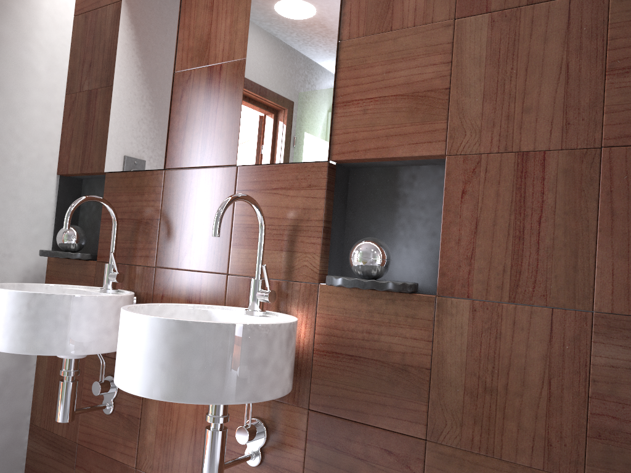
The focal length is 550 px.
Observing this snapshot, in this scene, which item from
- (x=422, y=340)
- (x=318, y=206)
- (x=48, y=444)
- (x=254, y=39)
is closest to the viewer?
(x=422, y=340)

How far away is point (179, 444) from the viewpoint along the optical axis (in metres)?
1.62

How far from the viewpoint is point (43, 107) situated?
6.81 feet

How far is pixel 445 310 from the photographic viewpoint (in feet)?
3.96

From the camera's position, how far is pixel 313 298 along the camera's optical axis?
4.60 feet

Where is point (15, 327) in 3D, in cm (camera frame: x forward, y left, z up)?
(146, 80, -24)

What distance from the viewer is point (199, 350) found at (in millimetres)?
1104

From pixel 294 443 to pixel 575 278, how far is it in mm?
789

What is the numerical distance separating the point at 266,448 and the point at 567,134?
1.05 meters

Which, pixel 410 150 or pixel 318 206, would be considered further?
pixel 318 206

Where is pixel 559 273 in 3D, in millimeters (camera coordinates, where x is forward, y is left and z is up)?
(1083, -483, -74)

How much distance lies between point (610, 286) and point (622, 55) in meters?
0.44

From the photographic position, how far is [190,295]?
5.42ft

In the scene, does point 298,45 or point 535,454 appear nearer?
point 535,454

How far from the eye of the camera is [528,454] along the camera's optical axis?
108 cm

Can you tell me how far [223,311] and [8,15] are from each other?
1.39 m

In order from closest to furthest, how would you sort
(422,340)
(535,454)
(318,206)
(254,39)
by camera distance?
(535,454), (422,340), (318,206), (254,39)

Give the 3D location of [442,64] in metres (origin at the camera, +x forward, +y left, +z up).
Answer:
(1.26, -0.29, 0.40)

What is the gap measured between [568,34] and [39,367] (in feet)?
6.70

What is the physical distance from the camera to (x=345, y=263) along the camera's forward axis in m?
1.49

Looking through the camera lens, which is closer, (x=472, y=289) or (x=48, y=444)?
(x=472, y=289)

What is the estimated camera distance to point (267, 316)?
4.65 feet

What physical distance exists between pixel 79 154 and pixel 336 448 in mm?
1444
